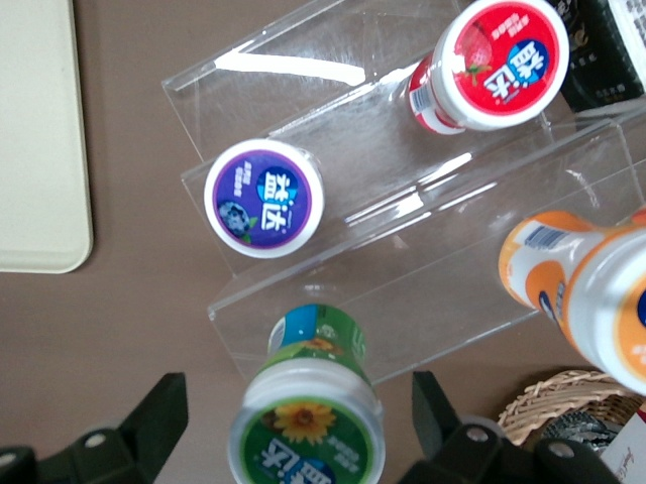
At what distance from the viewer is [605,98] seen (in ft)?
0.690

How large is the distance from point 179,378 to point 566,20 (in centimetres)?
25.3

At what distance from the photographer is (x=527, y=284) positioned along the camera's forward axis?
0.175 meters

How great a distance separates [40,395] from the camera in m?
0.388

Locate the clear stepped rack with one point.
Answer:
(404, 273)

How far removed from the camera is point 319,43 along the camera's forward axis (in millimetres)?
318

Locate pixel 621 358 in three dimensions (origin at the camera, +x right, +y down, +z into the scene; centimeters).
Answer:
(9.3, 3.7, 12.2)

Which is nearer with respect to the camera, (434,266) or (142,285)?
(434,266)

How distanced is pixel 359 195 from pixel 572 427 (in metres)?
0.250

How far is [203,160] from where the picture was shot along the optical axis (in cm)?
33.9

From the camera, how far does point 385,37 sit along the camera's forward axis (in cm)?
31.6

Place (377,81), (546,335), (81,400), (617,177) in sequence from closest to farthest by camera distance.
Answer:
(617,177), (377,81), (546,335), (81,400)

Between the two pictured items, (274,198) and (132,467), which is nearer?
(132,467)

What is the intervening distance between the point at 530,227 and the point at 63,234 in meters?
0.379

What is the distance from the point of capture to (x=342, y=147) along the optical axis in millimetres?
330

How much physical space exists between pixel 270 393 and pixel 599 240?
0.417 feet

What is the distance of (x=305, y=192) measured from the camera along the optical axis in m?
0.176

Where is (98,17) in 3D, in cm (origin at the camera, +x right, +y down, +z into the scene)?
(-19.0, -18.7, 32.0)
